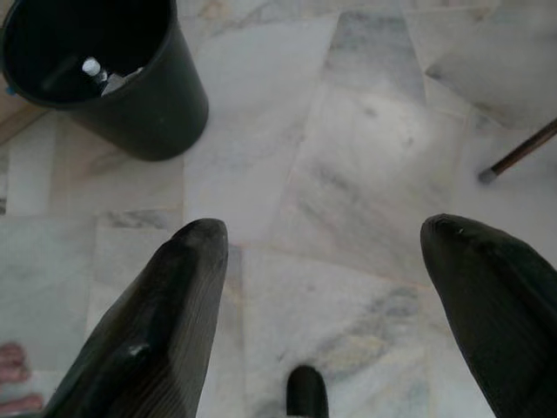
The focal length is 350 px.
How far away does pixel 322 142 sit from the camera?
0.761 m

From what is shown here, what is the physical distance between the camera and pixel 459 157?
728 mm

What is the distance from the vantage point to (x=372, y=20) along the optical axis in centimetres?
82.2

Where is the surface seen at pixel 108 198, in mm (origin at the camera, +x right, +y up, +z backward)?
(-388, 13, -819)

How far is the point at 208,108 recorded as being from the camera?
32.32 inches

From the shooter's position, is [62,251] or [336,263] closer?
[336,263]

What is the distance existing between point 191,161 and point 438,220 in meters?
0.752

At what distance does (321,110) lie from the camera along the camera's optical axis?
2.562ft

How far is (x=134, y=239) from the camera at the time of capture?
78.0cm

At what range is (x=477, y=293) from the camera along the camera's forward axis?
74mm

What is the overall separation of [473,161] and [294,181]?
0.374 metres

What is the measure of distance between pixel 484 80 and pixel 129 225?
2.830 ft

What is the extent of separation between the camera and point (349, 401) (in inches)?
24.43

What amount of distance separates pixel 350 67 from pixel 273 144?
25.2cm

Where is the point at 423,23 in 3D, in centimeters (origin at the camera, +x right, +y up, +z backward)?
(34.4, 41.9, -81.3)

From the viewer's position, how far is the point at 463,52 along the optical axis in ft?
2.629

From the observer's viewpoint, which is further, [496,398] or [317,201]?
[317,201]

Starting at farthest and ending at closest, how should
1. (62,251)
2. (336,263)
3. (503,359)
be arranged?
(62,251) > (336,263) > (503,359)

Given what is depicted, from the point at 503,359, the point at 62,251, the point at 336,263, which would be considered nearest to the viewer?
the point at 503,359

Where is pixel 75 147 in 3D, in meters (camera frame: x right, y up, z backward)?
(-0.488, 0.139, -0.860)

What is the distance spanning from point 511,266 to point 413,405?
670 mm

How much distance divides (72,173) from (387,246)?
0.740 m
